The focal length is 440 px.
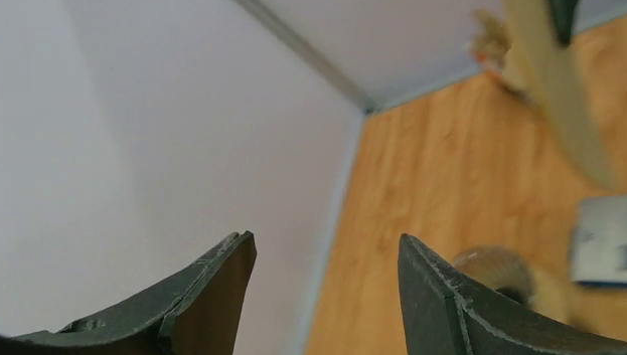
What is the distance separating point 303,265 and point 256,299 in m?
0.134

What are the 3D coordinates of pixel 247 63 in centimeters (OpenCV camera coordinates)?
(-14.2, -24.3, 94.6)

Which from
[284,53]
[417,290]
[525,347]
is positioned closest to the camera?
[525,347]

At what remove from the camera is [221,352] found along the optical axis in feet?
0.374

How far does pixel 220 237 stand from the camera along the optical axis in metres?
0.818

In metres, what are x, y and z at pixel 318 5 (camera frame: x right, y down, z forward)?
(0.012, -0.368, 0.942)

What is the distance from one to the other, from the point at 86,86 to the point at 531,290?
2.322ft

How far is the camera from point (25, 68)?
66.9 centimetres

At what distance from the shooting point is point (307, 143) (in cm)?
100.9

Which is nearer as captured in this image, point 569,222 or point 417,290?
point 417,290

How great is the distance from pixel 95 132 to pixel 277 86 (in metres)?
0.407

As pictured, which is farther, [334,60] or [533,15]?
[334,60]

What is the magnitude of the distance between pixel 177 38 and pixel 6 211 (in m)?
0.428

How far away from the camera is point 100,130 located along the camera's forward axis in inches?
28.29

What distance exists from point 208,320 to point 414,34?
0.936 m

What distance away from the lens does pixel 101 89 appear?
73.5 centimetres

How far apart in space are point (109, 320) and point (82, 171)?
694mm

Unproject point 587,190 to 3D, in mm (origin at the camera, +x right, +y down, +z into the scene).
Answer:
(381, 18, 591)

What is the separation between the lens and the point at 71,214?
0.664m

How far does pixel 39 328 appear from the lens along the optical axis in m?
0.605

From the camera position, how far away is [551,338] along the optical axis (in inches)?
2.56

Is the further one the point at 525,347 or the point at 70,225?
the point at 70,225

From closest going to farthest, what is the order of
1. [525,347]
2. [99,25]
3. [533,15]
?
[525,347] < [533,15] < [99,25]
